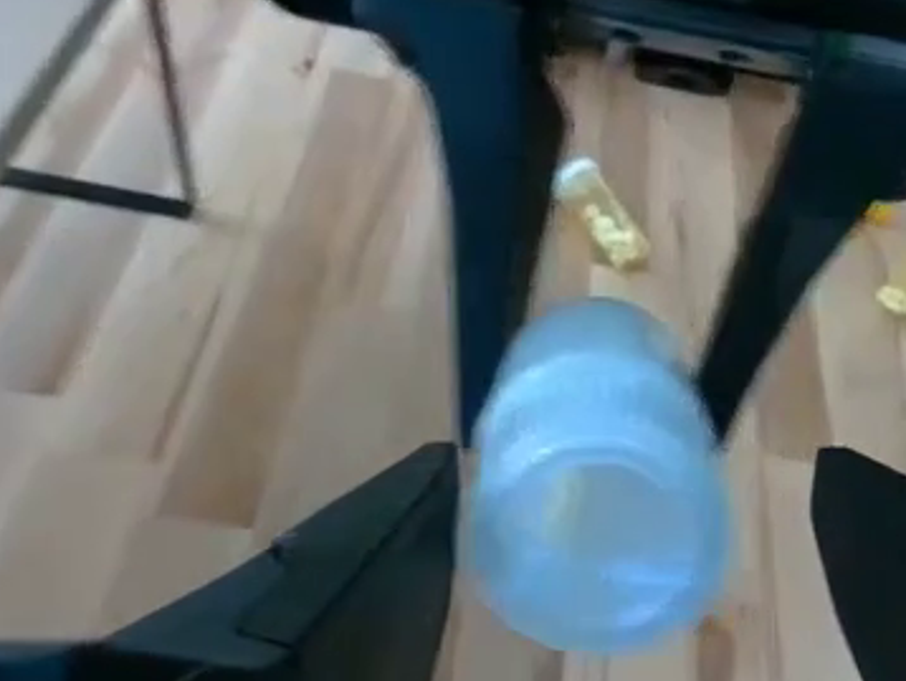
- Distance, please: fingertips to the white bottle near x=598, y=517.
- 0.013 metres.
